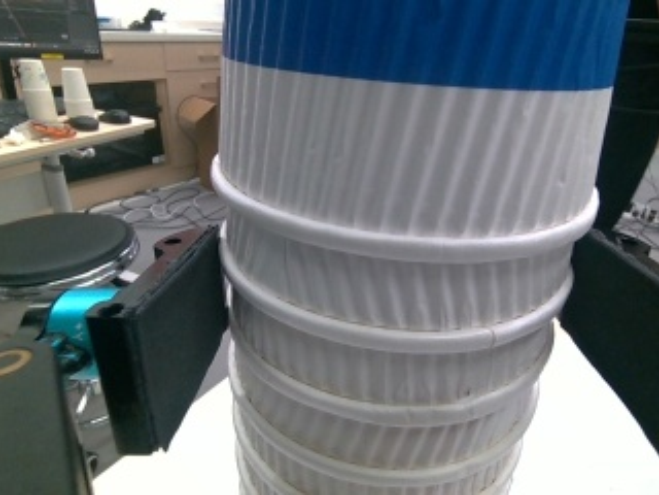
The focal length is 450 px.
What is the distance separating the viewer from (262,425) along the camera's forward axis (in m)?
0.088

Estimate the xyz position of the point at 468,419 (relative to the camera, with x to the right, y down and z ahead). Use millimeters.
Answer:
(24, 29, 75)

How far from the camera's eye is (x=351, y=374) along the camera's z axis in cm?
7.3

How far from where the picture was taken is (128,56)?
7.706 ft

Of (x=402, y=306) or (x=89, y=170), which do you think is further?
(x=89, y=170)

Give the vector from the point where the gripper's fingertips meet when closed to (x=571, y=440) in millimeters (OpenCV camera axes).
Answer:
(203, 167, 278)

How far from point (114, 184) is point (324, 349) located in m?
2.686

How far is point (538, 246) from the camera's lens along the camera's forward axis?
0.065 m

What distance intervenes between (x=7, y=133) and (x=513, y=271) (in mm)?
1474

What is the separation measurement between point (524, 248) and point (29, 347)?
0.075m

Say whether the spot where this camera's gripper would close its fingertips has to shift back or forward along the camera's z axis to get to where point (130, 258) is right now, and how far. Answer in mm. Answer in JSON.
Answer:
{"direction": "forward", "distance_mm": 867}

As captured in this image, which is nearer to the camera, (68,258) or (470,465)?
(470,465)

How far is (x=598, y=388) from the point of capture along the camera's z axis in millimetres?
448

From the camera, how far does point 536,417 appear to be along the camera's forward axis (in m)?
0.412

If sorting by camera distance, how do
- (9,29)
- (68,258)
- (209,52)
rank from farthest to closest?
(209,52) > (9,29) > (68,258)

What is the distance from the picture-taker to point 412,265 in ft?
0.208

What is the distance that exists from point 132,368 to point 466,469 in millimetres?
61

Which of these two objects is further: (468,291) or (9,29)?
(9,29)

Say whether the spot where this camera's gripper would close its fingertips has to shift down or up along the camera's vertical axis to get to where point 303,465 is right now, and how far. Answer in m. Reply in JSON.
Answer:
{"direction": "down", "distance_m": 0.033}

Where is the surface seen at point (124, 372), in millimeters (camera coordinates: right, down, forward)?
(-30, 19, 68)

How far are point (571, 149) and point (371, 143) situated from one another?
0.096ft

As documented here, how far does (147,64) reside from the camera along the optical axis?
243.4cm

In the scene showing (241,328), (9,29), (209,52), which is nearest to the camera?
(241,328)

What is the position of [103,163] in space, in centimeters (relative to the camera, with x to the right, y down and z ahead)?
(-117.8, -43.7, 240.1)

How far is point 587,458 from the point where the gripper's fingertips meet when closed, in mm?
378

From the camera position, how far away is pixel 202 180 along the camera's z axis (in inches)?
110.16

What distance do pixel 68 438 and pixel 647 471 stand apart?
463mm
